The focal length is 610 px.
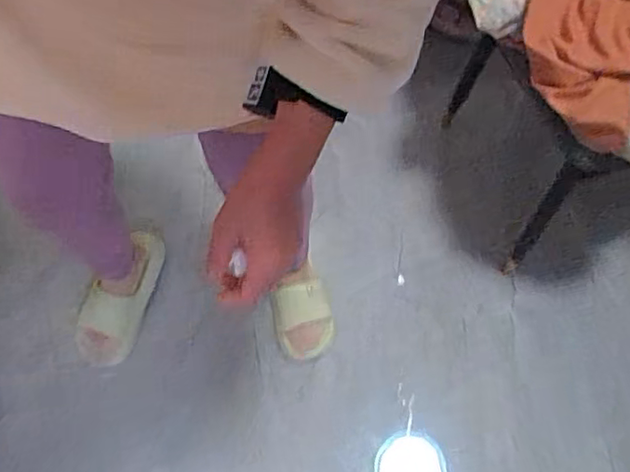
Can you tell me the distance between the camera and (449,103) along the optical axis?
45.28 inches

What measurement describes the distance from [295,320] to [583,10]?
676 mm

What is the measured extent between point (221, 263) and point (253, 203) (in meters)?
0.068

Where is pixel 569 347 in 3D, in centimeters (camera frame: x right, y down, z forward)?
(48.9, 21.6, 114.0)

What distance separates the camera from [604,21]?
728 millimetres

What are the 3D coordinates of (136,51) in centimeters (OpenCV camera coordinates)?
(-15.8, -16.5, 54.8)

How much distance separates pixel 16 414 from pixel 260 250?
2.627 feet

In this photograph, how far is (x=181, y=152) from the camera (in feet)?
4.157

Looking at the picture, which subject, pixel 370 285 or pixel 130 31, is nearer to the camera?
pixel 130 31

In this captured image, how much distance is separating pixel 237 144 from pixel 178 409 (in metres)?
0.558

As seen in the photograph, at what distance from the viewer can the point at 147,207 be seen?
4.038ft

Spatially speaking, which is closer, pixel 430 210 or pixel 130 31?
pixel 130 31

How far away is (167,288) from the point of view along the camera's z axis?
1.170m

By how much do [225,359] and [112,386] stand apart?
0.662ft

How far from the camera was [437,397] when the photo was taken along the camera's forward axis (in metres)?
1.079

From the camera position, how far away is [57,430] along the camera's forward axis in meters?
1.062

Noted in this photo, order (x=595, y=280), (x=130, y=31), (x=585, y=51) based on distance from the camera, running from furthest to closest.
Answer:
1. (x=595, y=280)
2. (x=585, y=51)
3. (x=130, y=31)

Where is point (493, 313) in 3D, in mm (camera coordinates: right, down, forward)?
(338, 147, 1127)

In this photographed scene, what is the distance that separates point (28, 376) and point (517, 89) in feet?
3.285

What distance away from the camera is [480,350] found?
1105 mm

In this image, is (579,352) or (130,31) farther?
(579,352)

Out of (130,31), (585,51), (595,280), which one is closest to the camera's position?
(130,31)

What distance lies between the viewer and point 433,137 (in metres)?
1.176
